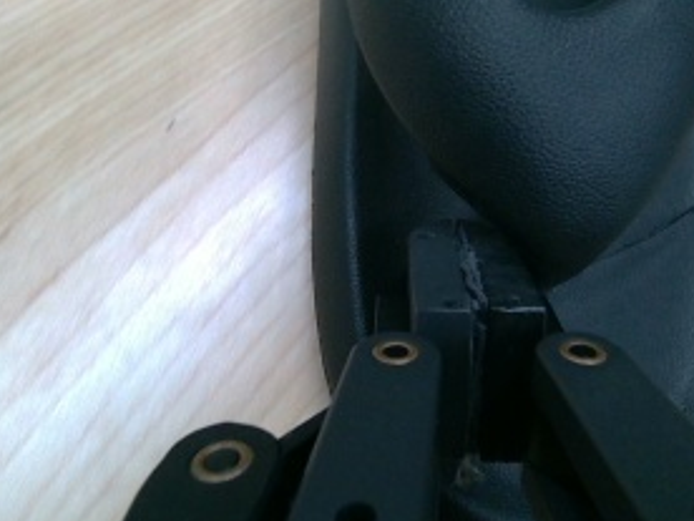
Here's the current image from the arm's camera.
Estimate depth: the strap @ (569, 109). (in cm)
7.5 centimetres

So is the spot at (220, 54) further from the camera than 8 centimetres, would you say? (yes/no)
yes

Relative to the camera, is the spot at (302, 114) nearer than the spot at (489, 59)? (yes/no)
no

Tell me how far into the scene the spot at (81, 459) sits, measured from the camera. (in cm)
10.9 centimetres

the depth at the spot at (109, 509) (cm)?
10.7 centimetres

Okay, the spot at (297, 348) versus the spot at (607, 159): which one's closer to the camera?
the spot at (607, 159)

